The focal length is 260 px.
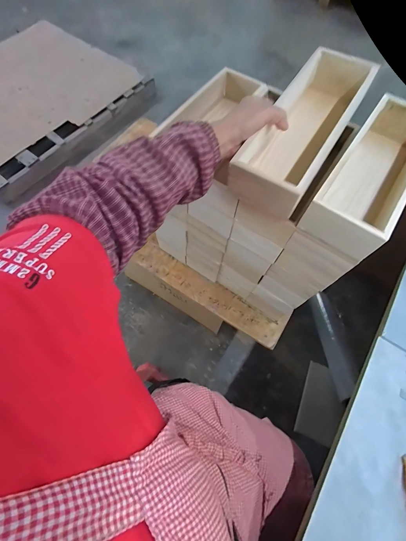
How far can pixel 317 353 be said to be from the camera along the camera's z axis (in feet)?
3.31

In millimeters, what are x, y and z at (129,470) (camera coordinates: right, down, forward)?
(-49, 134, 173)

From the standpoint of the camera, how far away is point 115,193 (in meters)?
0.26

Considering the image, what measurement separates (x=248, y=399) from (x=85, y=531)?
105.8 cm

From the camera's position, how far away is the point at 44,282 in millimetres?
181

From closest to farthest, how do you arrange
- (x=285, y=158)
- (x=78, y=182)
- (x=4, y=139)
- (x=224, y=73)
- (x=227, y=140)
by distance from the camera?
(x=78, y=182) < (x=227, y=140) < (x=285, y=158) < (x=224, y=73) < (x=4, y=139)

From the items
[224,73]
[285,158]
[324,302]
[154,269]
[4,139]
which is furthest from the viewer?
[4,139]

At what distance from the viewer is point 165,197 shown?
0.969 ft

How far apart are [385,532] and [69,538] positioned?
45.2 centimetres

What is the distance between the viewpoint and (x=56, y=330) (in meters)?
0.18

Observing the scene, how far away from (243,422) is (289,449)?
0.11 m

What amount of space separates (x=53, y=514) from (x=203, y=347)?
3.237ft

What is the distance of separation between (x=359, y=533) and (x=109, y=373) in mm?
430

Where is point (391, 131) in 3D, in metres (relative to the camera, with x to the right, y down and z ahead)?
(0.333, -0.246, 0.457)

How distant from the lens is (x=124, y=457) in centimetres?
17.6

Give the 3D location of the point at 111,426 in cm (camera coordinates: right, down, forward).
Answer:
(-6.5, 11.1, 18.4)

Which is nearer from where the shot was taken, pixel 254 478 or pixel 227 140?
pixel 227 140

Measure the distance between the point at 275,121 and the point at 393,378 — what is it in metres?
0.46

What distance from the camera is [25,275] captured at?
173 mm

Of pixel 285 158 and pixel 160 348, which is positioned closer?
pixel 285 158

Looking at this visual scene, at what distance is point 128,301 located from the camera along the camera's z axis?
3.903ft

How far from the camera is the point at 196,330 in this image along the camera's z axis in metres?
1.17

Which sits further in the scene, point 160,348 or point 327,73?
point 160,348
